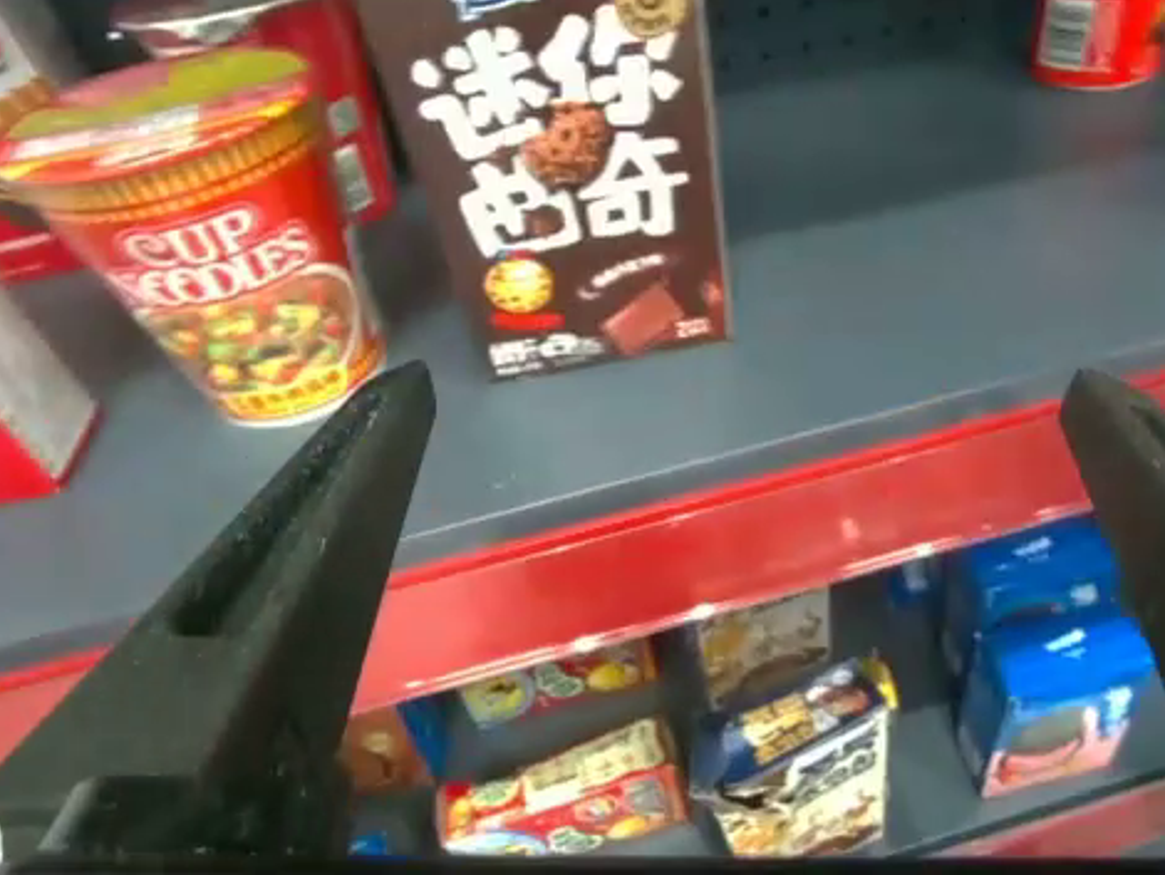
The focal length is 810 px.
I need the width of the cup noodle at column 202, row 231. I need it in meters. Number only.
0.082
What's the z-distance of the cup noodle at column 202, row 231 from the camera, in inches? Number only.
8.8
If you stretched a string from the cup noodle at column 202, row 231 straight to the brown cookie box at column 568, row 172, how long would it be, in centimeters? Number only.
10.3
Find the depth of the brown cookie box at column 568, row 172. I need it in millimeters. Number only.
235
